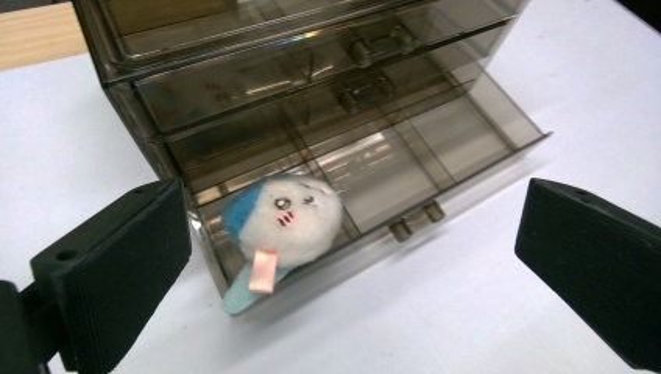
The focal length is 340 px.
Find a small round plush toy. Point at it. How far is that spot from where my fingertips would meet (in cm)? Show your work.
Where the fingertips would meet: pixel (360, 193), depth ≈ 11.2 cm
Small round plush toy: pixel (282, 215), depth ≈ 16.0 cm
Forward = object depth − fingertip depth = 16.0 − 11.2 = 4.8 cm
Right of the fingertips ≈ -3.2 cm
Down from the fingertips ≈ 1.2 cm
Distance = √(forward² + right² + down²) = √(4.8² + (-3.2)² + 1.2²) = 5.9 cm
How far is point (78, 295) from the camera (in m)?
0.056
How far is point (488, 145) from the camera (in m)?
0.251
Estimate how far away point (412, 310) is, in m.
0.188
